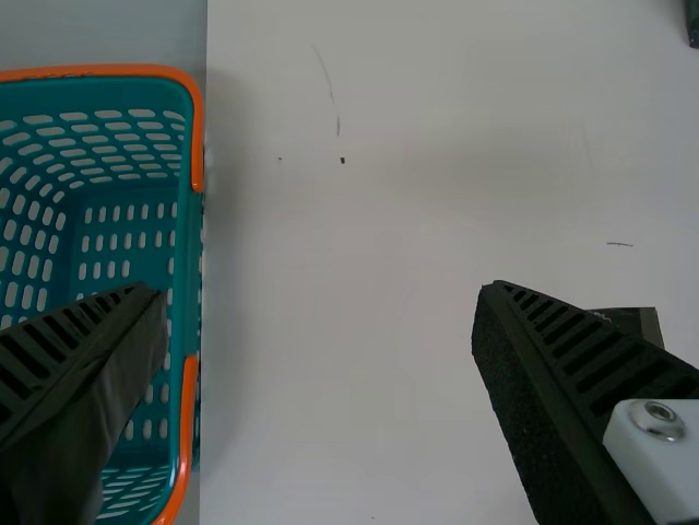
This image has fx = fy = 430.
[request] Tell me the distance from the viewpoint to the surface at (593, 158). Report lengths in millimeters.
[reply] Roughly 398 mm.
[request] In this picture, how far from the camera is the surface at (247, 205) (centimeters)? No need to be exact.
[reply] Roughly 39 cm.
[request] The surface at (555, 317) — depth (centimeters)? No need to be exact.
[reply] Roughly 9 cm.
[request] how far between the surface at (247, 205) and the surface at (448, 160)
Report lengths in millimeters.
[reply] Roughly 190 mm.
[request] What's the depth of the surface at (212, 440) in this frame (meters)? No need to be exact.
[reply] Roughly 0.34 m.
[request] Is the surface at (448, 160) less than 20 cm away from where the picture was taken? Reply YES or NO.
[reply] NO.
